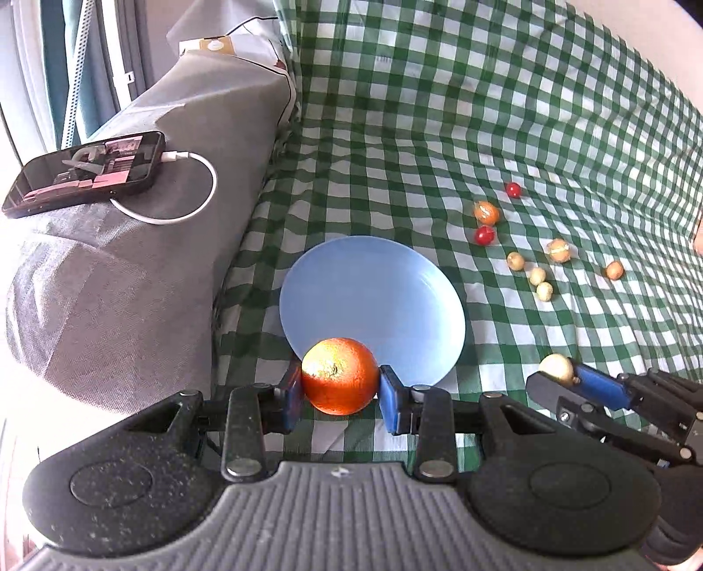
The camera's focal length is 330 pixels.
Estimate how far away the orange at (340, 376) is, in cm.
13.8
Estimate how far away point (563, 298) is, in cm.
40.2
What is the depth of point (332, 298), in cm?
34.5
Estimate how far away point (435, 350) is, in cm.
31.9
